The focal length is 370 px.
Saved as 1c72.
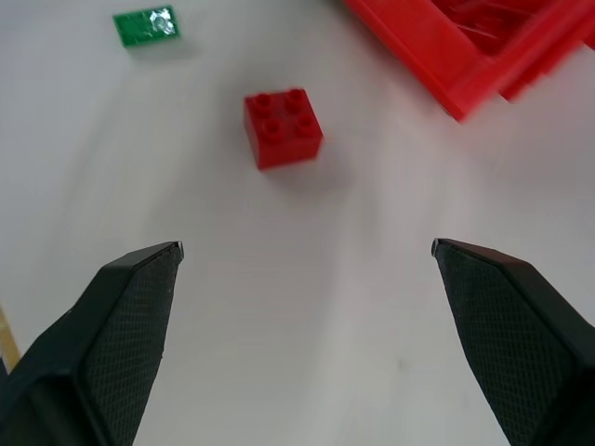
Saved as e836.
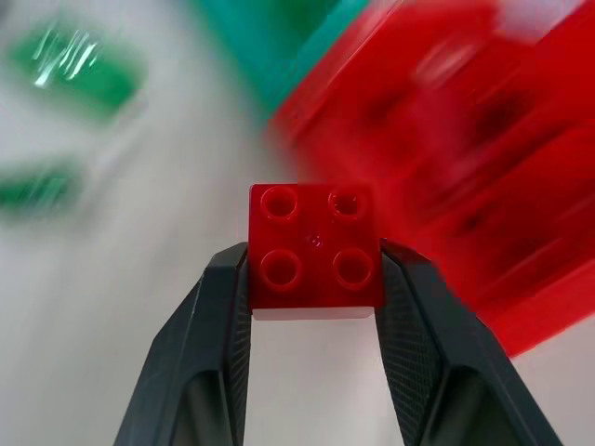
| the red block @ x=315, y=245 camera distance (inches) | 3.4 |
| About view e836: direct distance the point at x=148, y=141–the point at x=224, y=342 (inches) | 6.3 |
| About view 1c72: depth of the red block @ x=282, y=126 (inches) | 6.5 |
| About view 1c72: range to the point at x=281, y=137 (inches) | 6.6 |
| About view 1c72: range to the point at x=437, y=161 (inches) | 7.7 |
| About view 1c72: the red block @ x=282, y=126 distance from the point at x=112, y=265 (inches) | 4.3 |
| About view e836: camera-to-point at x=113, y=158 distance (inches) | 7.3 |
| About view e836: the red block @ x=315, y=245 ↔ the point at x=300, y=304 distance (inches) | 0.6 |
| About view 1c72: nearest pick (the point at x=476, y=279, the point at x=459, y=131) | point at x=476, y=279 |
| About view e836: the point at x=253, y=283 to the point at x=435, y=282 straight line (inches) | 1.6 |
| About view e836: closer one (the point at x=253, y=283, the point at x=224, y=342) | point at x=224, y=342 |
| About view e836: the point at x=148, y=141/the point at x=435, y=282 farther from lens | point at x=148, y=141 |
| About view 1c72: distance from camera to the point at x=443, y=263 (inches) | 3.9 |
